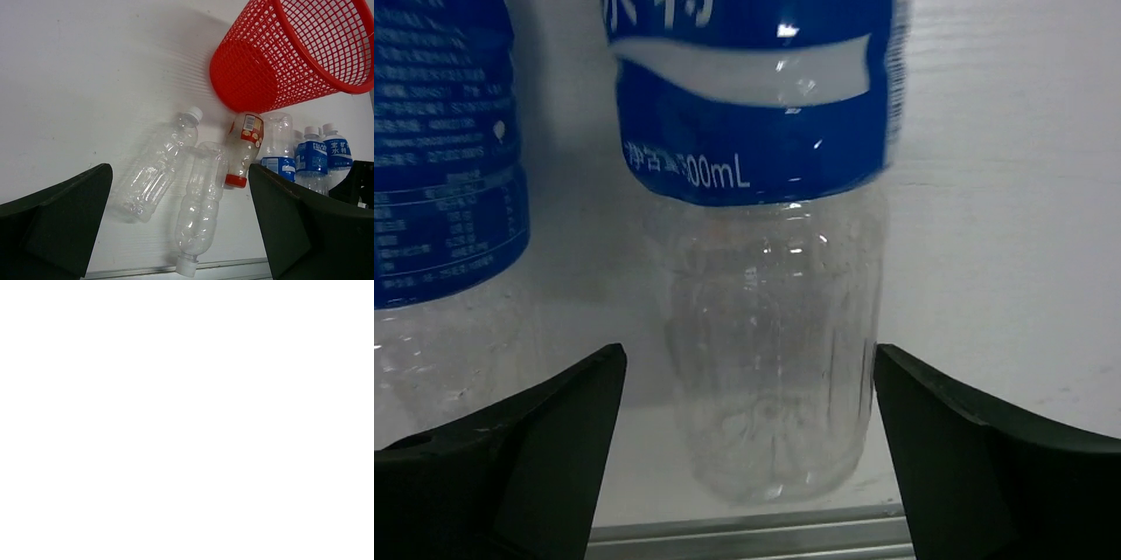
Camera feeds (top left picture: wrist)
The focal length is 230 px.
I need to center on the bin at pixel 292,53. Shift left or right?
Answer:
Right, judging by the image.
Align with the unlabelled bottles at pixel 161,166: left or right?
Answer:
Confirmed: left.
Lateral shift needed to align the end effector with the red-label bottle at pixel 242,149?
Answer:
Roughly 4.5 in to the right.
